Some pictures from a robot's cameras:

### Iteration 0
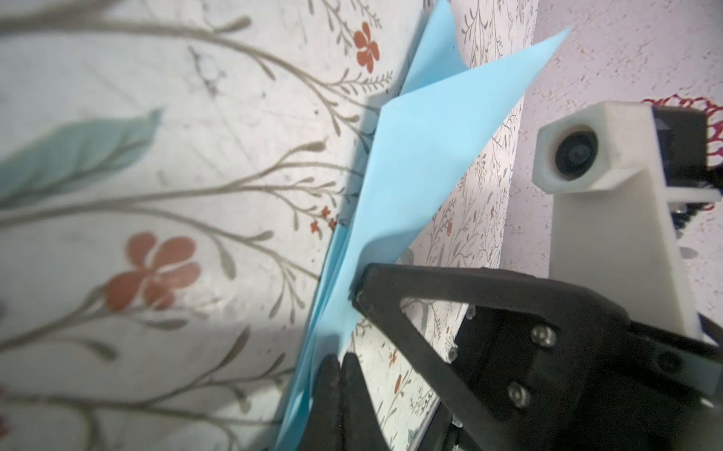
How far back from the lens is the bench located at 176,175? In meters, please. 0.049 meters from the camera.
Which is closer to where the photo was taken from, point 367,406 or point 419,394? The closer one is point 367,406.
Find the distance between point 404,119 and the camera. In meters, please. Around 0.104 meters.

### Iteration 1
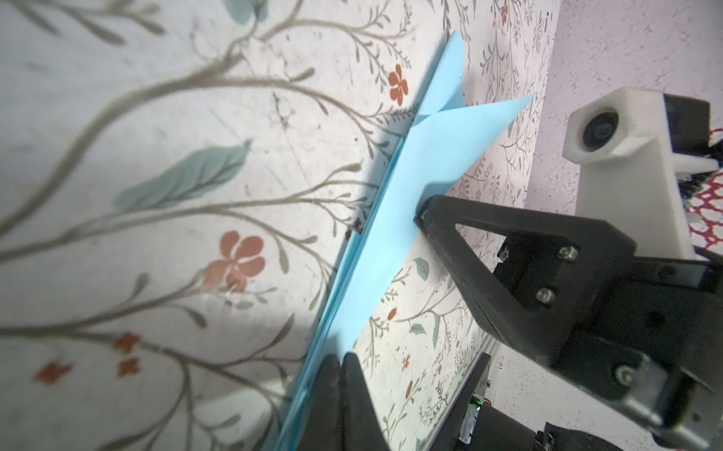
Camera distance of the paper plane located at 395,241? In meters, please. About 0.118 meters.
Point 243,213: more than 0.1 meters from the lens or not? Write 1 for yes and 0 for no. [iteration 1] 0

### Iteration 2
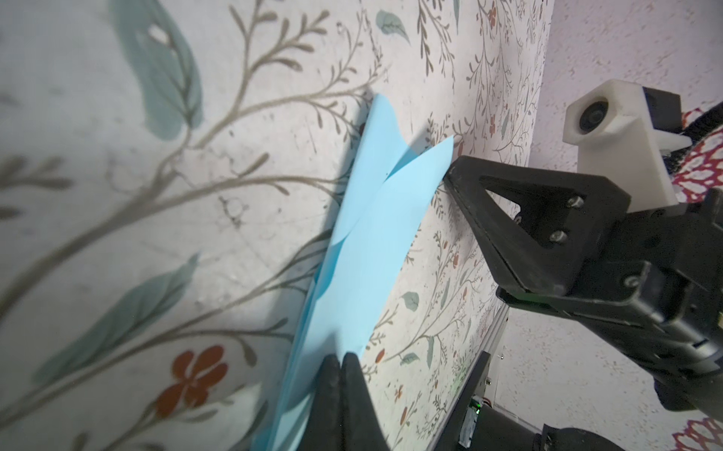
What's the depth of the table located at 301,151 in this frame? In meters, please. That's 0.073 meters.
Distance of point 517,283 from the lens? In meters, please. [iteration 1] About 0.130 meters from the camera.
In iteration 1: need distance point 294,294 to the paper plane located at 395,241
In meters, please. About 0.057 meters, straight-line.
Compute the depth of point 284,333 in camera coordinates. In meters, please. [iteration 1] I'd say 0.079 meters.
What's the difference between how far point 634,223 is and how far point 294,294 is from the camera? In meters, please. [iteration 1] Point 634,223 is 0.046 meters farther back.
